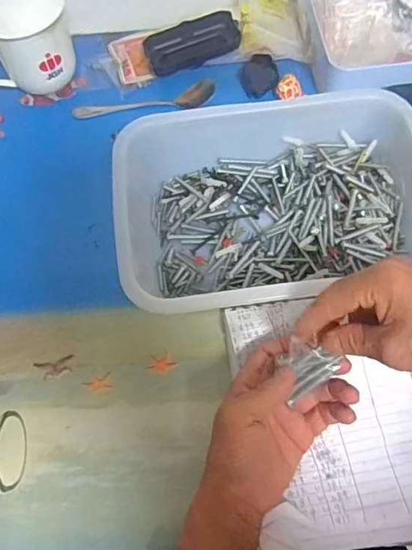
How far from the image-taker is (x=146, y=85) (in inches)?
23.14

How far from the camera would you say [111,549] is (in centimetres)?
37.0

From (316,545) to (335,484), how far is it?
47mm

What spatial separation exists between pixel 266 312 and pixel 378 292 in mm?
138

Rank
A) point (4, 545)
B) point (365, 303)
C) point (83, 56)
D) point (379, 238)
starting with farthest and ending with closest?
point (83, 56) > point (379, 238) > point (4, 545) > point (365, 303)

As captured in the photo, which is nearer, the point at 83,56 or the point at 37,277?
the point at 37,277

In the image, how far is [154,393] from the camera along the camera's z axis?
1.384 ft

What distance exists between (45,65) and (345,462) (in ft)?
1.63

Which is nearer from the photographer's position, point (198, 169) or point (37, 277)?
point (37, 277)

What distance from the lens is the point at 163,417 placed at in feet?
1.35

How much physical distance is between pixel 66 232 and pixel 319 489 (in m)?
0.34

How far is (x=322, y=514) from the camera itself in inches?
14.56

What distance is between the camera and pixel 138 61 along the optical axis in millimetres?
591

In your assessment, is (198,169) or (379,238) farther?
(198,169)

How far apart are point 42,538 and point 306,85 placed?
538 millimetres

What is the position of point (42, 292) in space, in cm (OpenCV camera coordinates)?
(-16.0, 1.8, 47.0)

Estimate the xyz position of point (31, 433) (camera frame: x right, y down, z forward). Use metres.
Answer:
(-0.152, 0.138, 0.410)

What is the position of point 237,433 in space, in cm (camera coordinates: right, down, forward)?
(2.2, 11.4, 34.1)

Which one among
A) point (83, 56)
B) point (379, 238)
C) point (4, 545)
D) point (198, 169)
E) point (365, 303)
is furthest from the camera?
point (83, 56)

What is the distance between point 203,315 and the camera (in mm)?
452

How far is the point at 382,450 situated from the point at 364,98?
0.33 m

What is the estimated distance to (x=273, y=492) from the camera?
0.36m

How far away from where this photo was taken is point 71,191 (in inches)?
20.58
